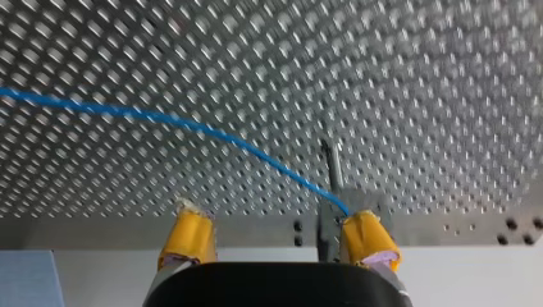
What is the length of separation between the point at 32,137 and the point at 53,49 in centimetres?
10.6

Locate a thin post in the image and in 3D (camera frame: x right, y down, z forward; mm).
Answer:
[331,168], at (52, 3, 343)

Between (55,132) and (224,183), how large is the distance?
0.538ft

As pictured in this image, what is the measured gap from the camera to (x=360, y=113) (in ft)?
1.107

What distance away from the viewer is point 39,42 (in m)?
0.297

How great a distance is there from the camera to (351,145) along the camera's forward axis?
36.2 cm

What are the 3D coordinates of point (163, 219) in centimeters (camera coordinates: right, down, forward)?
(-12.6, 6.3, 44.2)

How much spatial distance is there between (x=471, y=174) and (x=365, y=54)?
18.4cm

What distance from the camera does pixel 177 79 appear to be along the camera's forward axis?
317 millimetres

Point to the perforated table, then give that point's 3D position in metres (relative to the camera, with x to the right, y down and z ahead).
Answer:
(416, 77), at (0.116, -0.070, 0.312)

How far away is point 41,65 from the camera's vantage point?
31.1 cm

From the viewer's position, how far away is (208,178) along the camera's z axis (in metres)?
0.395

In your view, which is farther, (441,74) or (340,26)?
(441,74)

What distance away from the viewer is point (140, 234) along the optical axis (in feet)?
1.520

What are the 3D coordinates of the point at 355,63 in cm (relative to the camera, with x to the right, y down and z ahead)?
(6.5, -8.0, 30.4)

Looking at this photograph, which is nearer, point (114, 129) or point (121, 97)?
point (121, 97)

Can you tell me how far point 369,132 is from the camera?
350mm

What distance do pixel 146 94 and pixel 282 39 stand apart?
0.126 meters

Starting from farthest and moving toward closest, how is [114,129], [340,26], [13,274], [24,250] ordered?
[13,274] > [24,250] > [114,129] > [340,26]
